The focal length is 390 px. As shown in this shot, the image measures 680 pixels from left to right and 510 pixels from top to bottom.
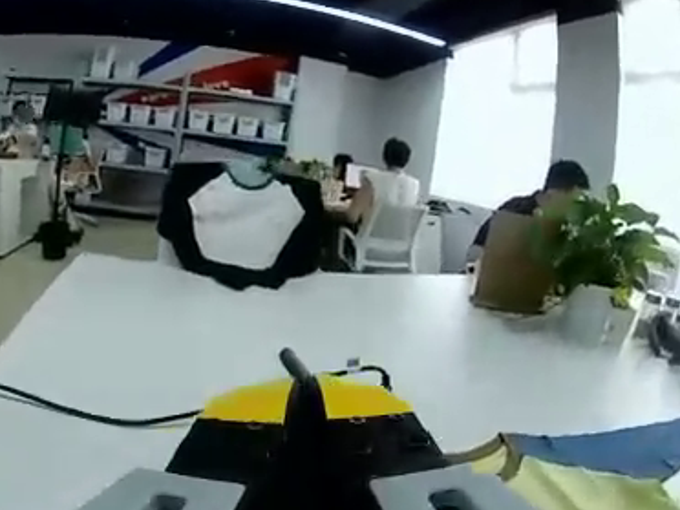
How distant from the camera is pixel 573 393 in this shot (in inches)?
21.45

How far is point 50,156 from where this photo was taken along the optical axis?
295.8 cm

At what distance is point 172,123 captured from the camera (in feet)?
14.29

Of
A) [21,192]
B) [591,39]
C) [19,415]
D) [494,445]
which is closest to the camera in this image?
[19,415]

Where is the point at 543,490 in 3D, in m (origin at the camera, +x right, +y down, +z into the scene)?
(0.228, 0.268, 0.323)

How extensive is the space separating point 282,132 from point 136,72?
2.22 meters

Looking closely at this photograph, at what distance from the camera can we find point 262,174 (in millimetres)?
1091

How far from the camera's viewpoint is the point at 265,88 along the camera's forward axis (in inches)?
188.55

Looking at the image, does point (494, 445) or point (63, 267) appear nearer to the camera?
point (494, 445)

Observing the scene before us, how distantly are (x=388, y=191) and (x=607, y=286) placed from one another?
211.5 cm

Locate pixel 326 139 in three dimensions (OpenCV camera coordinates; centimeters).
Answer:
(-17.8, -156.6, 508.2)

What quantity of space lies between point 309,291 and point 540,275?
602 mm

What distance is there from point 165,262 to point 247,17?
440.6cm

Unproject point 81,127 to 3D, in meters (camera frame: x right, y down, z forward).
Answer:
(-2.382, -1.119, 2.812)

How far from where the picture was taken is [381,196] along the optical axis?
2.78 metres

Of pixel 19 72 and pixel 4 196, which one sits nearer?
pixel 4 196

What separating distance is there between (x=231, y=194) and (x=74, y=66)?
193.76 inches

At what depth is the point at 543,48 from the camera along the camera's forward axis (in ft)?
8.85

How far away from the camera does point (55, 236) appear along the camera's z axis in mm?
2630

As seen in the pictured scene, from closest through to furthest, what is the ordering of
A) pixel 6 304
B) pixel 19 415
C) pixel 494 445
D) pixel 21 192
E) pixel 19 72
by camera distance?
pixel 19 415
pixel 494 445
pixel 6 304
pixel 21 192
pixel 19 72

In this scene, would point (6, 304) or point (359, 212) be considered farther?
point (359, 212)

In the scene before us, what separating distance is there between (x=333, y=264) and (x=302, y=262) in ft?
6.98

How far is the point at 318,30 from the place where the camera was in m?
4.34
